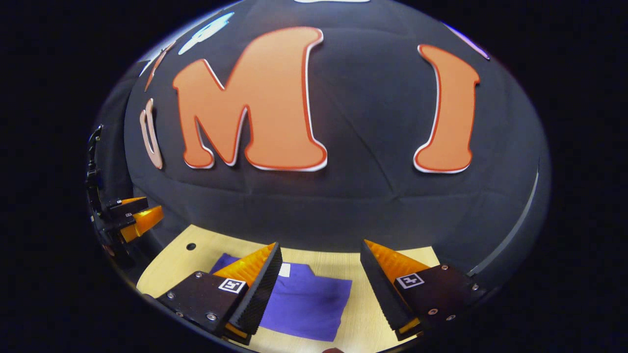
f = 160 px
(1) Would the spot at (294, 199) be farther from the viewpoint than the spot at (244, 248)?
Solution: Nope.
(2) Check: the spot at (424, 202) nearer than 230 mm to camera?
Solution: Nope.
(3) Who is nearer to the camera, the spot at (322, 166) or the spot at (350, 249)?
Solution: spot at (322, 166)
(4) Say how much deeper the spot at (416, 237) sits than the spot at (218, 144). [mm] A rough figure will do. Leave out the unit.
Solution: 135
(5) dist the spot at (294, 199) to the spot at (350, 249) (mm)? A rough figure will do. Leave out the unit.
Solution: 303
